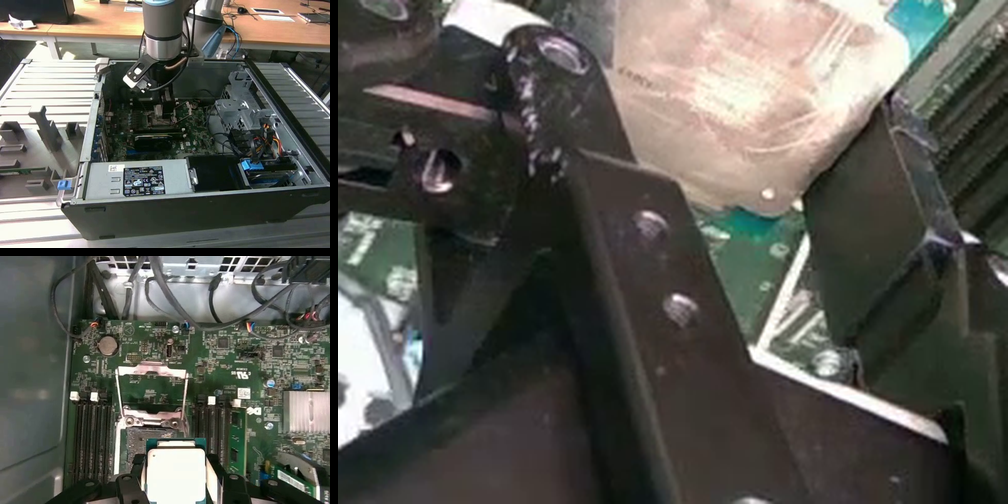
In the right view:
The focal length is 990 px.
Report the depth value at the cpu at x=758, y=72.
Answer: 14.0 centimeters
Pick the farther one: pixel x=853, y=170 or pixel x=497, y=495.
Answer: pixel x=853, y=170
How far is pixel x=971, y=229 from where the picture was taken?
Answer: 24.4 centimeters
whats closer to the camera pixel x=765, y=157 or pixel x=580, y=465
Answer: pixel x=580, y=465
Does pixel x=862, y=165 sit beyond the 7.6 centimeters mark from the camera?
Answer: yes
